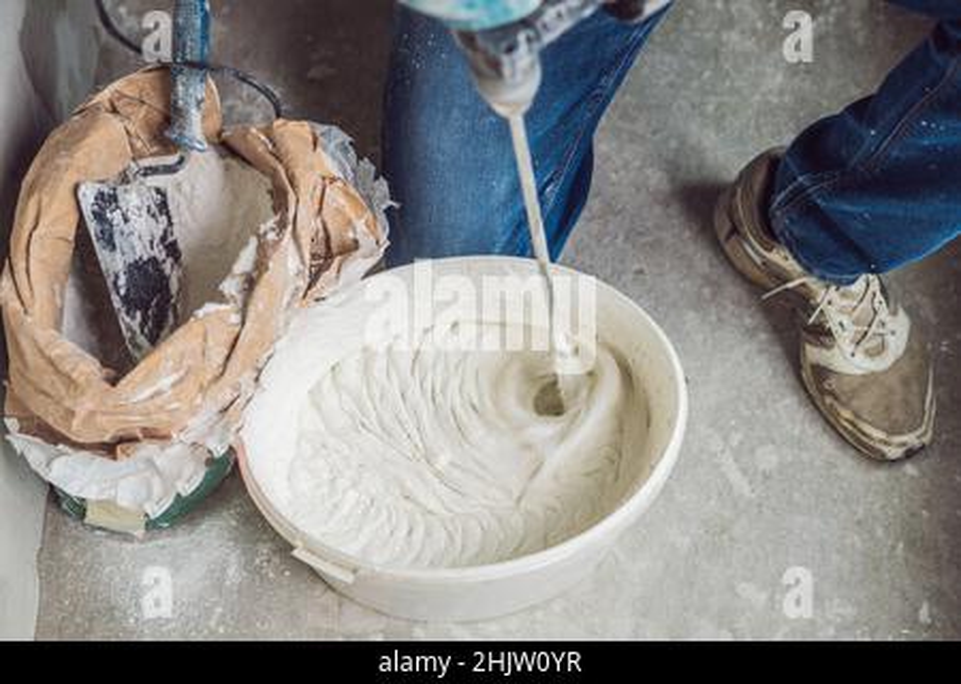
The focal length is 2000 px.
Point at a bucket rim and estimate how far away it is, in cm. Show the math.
Pixel: (530, 558)
Opposite edges: (295, 550), (688, 405)
Apparent size = sqrt((688 - 295)^2 + (550 - 405)^2) = 419 px
True size ≈ 34.7 cm
Depth = focal length * true size / apparent size = 2000 * 34.7 / 419 = 165.6 cm
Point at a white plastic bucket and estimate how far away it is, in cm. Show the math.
Pixel: (526, 569)
Opposite edges: (291, 543), (684, 398)
Apparent size = sqrt((684 - 291)^2 + (543 - 398)^2) = 419 px
True size ≈ 36.1 cm
Depth = focal length * true size / apparent size = 2000 * 36.1 / 419 = 172.3 cm
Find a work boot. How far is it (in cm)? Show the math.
Pixel: (838, 330)
Opposite edges: (733, 187), (923, 447)
Apparent size = sqrt((923 - 733)^2 + (447 - 187)^2) = 322 px
True size ≈ 31.1 cm
Depth = focal length * true size / apparent size = 2000 * 31.1 / 322 = 193.2 cm
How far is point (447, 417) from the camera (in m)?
1.82
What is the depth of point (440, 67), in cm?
178.6
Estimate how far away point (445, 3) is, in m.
1.34
